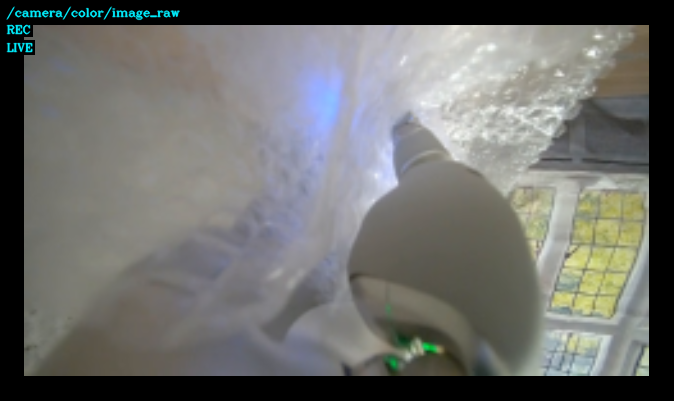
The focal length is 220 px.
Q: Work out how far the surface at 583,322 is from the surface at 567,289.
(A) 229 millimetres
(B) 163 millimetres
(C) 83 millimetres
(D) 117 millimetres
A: D
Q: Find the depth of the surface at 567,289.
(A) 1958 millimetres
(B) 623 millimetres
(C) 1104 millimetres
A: B
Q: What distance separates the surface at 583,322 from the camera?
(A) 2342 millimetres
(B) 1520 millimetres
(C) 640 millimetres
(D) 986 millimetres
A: C
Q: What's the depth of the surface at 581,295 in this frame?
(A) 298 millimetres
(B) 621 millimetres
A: B
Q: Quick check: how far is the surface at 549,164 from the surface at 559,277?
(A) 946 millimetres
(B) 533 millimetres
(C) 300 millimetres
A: C
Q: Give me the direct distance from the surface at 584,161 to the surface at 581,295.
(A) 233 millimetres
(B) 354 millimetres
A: B
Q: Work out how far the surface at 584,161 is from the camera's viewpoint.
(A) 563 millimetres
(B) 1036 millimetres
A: A
